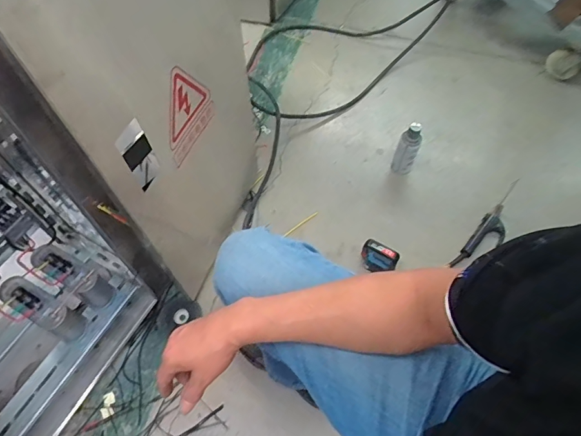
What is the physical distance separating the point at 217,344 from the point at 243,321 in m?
0.040

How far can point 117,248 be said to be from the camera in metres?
0.821

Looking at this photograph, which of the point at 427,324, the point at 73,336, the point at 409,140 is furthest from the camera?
the point at 409,140

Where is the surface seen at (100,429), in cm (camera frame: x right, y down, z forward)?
(-41.3, 46.2, 94.7)

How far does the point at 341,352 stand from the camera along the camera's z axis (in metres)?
0.547

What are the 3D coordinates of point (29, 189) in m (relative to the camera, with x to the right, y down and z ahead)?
(-0.544, -0.060, 0.907)

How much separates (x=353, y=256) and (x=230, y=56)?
632 mm

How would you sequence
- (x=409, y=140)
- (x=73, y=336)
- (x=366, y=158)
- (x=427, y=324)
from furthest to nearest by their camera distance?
(x=366, y=158)
(x=409, y=140)
(x=73, y=336)
(x=427, y=324)

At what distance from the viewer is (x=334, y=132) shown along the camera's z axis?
1.357 meters

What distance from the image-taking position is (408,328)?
1.626 feet

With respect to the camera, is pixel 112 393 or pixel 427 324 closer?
pixel 427 324

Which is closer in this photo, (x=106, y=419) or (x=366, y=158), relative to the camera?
(x=106, y=419)

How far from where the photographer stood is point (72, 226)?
1026 mm

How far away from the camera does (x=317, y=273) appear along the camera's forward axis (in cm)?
58.6

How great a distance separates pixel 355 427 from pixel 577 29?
1.720 metres

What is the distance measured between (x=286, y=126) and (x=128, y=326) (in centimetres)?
73.8

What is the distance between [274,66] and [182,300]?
2.818ft

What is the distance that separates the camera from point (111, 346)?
1.008 meters

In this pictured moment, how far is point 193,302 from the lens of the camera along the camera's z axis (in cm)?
107.1

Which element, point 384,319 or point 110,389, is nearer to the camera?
point 384,319

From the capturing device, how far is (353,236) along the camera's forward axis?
124.2cm

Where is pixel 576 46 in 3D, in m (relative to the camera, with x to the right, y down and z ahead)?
(1.036, -0.621, 1.574)

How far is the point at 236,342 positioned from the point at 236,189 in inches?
28.13
